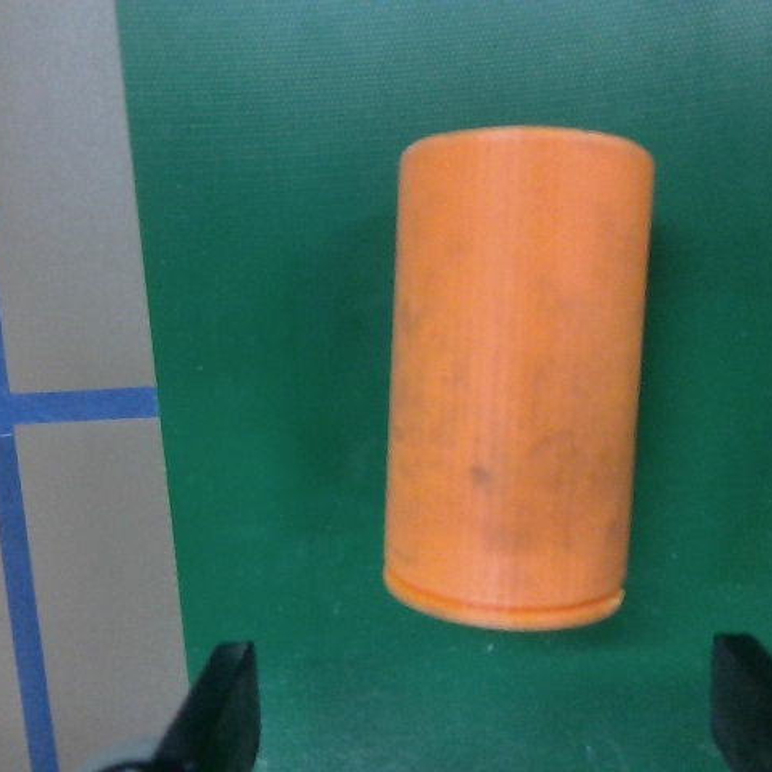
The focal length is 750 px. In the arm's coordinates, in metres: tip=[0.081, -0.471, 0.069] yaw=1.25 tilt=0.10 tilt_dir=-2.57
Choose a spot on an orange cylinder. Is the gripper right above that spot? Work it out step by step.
Orange cylinder: at (523, 224)
Spot straight below the gripper: (479, 648)
Error right in the image ≈ 0.008 m
Error up in the image ≈ 0.086 m
Image right, in the arm's axes = (cos(yaw), sin(yaw)) = (cos(1.25), sin(1.25)) = (0.315, 0.949)
Image up, in the arm's axes = (-sin(yaw), cos(yaw)) = (-0.949, 0.315)
Move = error right × image right + error up × image up = 0.008 × (0.315, 0.949) + 0.086 × (-0.949, 0.315) = (-0.079, 0.035) m
Target = tip + move = (0.081, -0.471) + (-0.079, 0.035) = (0.002, -0.436) m
Distance to move = √((-0.079)² + 0.035²) = 0.086 m
Lined up (within 0.02 m)? 0.086 ≥ 0.02, so no
